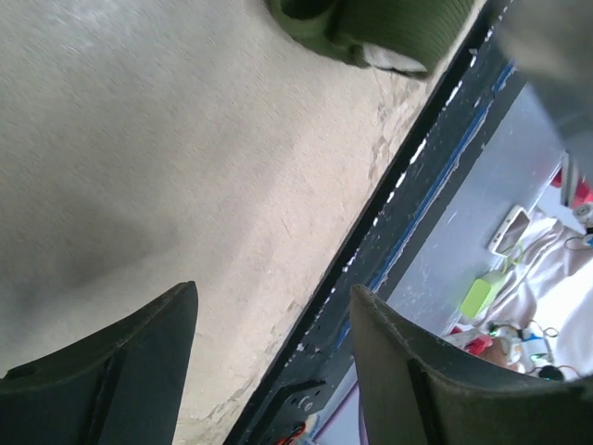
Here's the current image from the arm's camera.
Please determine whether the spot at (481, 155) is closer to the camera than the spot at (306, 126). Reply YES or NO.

NO

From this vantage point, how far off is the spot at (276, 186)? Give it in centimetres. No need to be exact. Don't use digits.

nineteen centimetres

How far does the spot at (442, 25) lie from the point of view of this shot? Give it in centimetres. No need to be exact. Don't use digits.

thirteen centimetres

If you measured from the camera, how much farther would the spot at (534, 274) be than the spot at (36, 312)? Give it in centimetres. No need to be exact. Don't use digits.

eighty-five centimetres

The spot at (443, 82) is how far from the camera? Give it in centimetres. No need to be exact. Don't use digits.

twenty-eight centimetres

